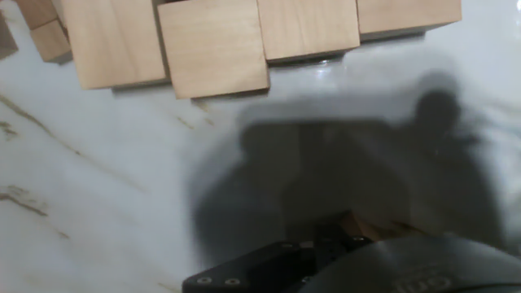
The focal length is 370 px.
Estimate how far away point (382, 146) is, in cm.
24.0
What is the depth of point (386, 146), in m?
0.240
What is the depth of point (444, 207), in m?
0.246
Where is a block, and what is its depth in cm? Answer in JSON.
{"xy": [212, 36], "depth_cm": 18.7}
